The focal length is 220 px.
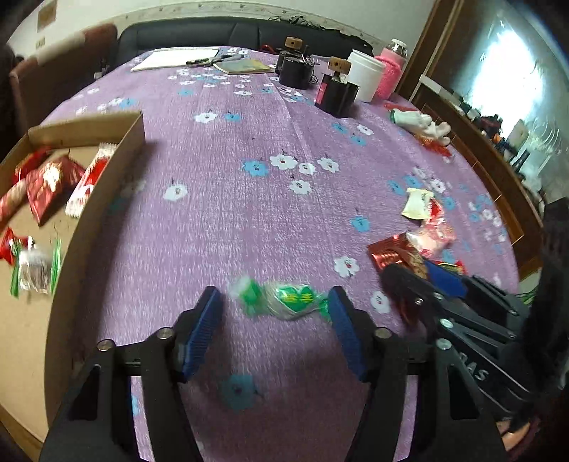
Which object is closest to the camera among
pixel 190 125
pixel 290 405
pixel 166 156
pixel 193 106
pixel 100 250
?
pixel 290 405

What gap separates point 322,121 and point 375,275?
21.7 centimetres

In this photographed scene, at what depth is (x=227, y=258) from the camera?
137mm

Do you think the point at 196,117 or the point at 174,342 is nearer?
the point at 174,342

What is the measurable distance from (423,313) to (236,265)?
0.394 ft

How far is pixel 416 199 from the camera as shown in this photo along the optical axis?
0.634 ft

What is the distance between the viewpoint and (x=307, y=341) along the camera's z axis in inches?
4.65

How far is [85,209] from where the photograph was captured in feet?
0.305

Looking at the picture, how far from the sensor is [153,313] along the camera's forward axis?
4.23 inches

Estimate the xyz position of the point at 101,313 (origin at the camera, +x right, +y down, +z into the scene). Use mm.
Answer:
(-105, 49, 96)

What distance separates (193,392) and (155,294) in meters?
0.062

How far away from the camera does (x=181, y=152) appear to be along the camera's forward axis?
0.595ft

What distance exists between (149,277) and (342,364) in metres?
0.131

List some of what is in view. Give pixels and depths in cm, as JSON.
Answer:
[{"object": "green candy", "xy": [283, 298], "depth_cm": 12.4}, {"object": "cardboard box", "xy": [107, 199], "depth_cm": 12.4}]

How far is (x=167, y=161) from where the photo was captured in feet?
0.565

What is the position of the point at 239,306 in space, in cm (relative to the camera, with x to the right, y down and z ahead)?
(-2.0, 4.3, 12.2)

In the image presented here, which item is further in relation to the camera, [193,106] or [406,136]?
[406,136]

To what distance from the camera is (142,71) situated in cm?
30.0
